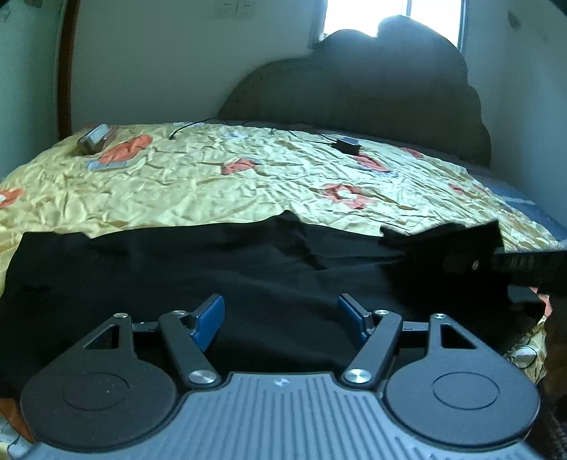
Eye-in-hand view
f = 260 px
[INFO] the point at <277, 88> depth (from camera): 105.6 centimeters.
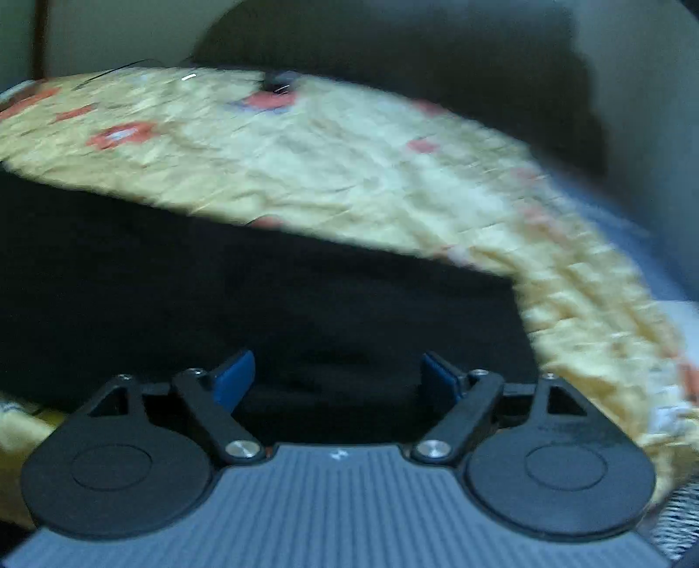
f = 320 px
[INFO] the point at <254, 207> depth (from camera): 25.0 centimeters.
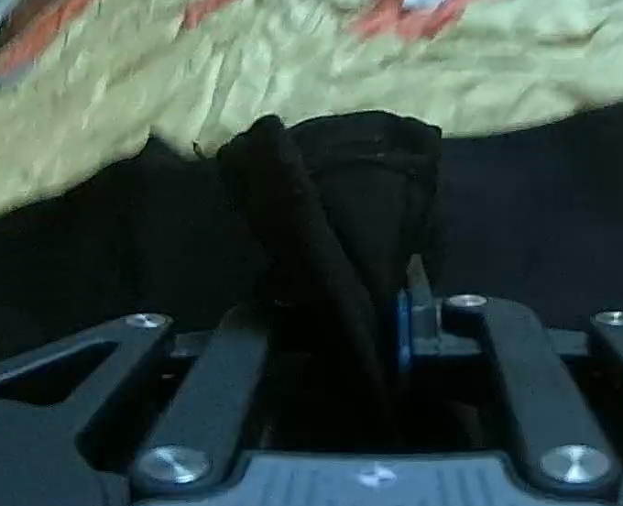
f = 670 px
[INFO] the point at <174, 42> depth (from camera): 44.4 centimeters.
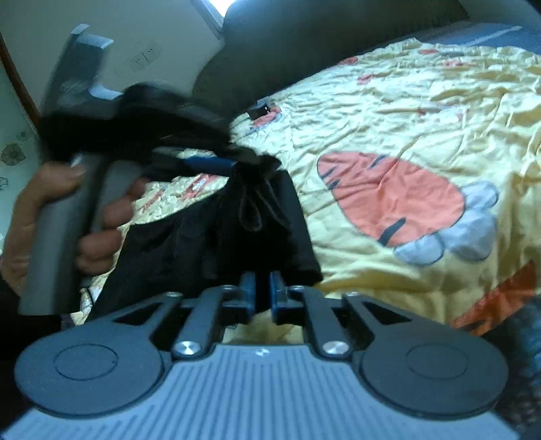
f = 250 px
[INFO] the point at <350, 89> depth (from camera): 45.3 centimeters.
